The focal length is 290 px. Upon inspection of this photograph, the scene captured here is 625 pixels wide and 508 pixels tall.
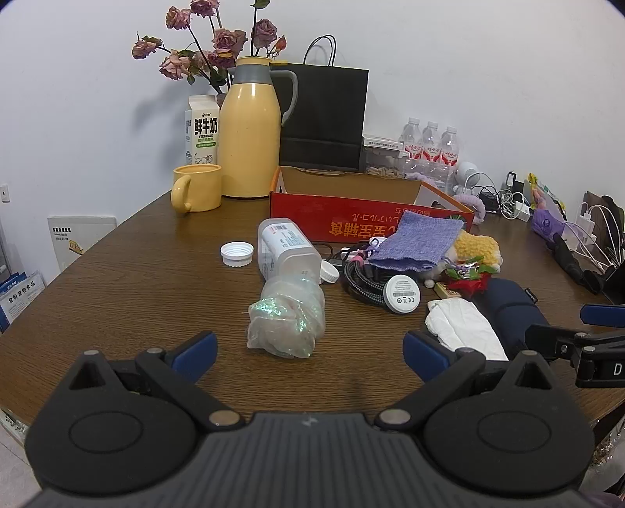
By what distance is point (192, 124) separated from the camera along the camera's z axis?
0.601m

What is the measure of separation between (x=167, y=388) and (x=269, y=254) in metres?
0.213

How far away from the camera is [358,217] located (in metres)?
0.415

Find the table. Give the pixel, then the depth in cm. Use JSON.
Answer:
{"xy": [117, 280], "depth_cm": 29.5}

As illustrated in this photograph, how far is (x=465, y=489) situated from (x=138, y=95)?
3.485ft

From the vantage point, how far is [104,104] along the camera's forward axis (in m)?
0.704

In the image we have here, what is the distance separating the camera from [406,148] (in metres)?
0.756

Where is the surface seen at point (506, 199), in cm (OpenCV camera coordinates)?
(64.1, -20.3, 78.7)

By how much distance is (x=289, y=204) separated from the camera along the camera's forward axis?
1.316 feet

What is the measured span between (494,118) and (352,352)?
0.940 metres

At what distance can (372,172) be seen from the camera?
71.7cm

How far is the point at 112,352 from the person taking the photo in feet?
0.654

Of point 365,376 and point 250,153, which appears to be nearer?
point 365,376

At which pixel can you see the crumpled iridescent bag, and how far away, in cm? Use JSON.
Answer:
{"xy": [287, 318], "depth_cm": 19.9}

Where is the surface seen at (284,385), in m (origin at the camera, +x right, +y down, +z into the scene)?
(-0.020, 0.092, 0.202)

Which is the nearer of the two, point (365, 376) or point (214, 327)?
point (365, 376)

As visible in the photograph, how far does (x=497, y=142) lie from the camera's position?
77.9cm

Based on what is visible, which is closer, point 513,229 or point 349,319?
point 349,319

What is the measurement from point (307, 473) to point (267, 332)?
0.518 ft
